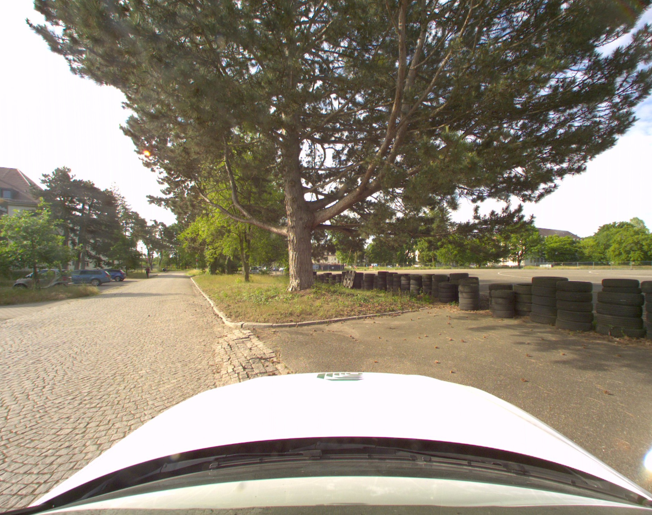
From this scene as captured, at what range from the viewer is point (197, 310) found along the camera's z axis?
34.6ft

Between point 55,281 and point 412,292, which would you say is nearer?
point 412,292

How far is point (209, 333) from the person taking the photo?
22.4ft

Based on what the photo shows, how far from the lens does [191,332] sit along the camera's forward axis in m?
6.79

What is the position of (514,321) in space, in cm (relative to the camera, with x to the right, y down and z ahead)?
(491, 164, 707)

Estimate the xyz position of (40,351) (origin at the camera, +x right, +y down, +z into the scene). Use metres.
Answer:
(-5.33, 1.74, 5.42)

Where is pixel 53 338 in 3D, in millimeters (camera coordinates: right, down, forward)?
(-6048, 1795, 6438)

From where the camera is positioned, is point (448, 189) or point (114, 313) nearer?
point (448, 189)

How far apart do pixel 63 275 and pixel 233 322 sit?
681 inches

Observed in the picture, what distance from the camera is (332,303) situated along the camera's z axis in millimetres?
8976

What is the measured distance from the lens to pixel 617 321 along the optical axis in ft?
18.0

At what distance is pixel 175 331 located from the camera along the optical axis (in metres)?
6.91

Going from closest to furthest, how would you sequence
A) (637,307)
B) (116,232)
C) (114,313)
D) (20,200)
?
(637,307) < (114,313) < (116,232) < (20,200)

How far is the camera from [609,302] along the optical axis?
18.2 ft

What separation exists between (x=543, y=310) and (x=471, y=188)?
12.9 ft

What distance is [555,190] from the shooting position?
8.83m

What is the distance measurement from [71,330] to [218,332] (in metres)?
3.74

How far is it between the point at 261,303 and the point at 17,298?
12555 mm

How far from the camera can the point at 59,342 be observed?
19.6 feet

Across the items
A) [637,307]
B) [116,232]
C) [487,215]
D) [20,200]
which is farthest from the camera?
[20,200]

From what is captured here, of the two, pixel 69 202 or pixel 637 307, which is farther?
pixel 69 202

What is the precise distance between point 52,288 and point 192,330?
1639cm

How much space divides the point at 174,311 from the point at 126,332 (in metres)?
3.48
